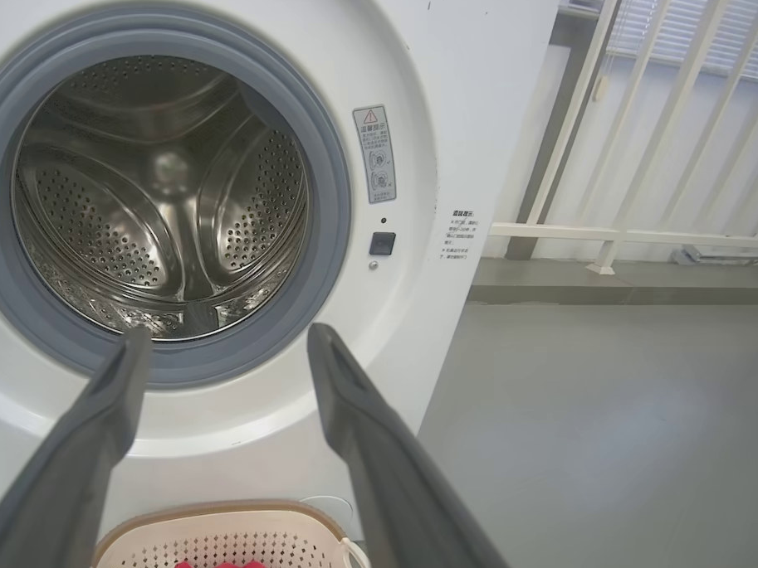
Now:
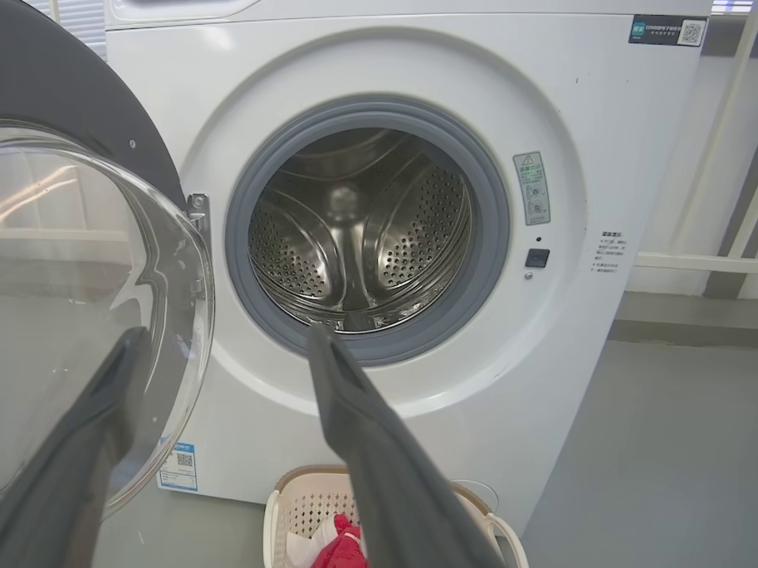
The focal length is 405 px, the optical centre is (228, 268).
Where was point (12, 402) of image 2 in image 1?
out of view
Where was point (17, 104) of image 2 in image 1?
out of view
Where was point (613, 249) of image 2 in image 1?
[463, 231]
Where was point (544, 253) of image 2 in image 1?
[389, 237]
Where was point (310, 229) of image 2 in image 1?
[133, 204]
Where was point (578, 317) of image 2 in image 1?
[424, 312]
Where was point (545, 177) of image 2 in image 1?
[391, 141]
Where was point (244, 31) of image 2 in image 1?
out of view
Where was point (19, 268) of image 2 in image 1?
out of view
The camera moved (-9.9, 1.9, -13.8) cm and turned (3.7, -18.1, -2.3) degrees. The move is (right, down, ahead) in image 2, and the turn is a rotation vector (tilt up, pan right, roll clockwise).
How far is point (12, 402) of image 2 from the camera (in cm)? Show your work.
Match in image 1: out of view, so can't triangulate
Depth ≈ 22.8 cm
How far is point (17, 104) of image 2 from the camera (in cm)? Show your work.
Match in image 1: out of view, so can't triangulate
Depth ≈ 24.6 cm
